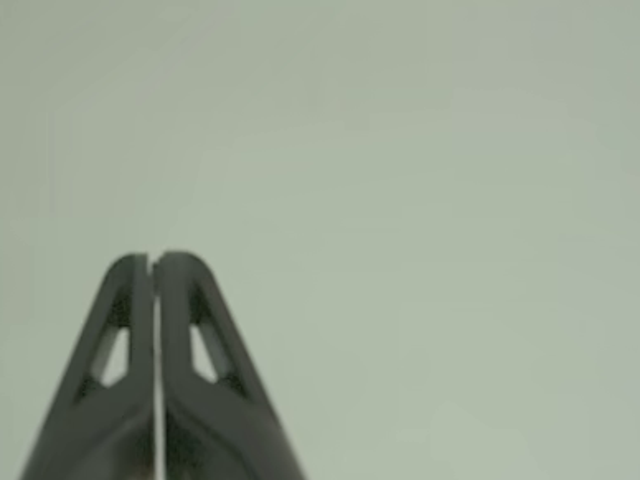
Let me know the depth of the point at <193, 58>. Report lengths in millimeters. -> 558
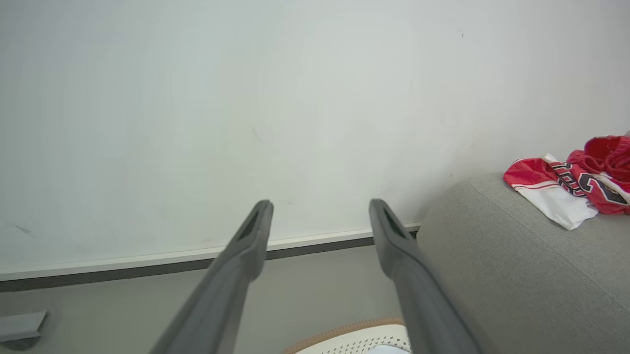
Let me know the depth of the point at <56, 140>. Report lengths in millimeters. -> 390
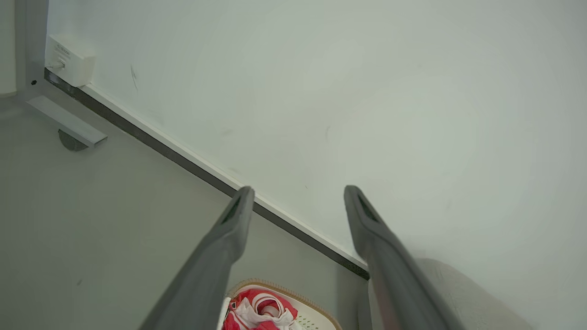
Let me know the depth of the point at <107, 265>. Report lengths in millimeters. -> 430
